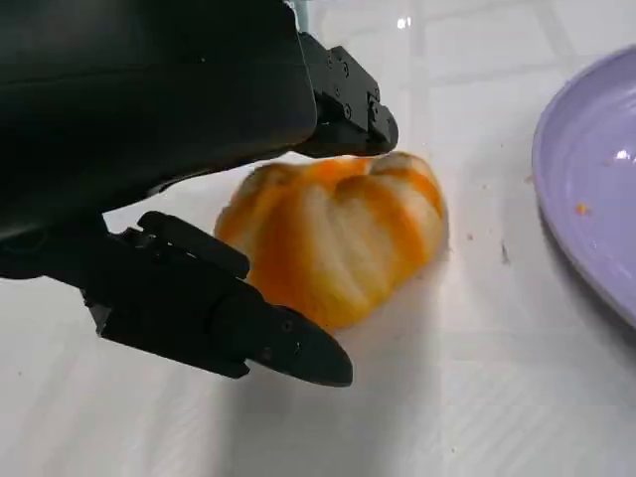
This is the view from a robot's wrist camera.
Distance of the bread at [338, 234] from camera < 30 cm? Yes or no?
Yes.

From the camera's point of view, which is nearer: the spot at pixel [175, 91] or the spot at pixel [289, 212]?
The spot at pixel [175, 91].

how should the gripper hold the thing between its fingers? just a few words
gently, so it doesn't get squashed

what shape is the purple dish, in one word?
round

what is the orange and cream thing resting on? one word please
table

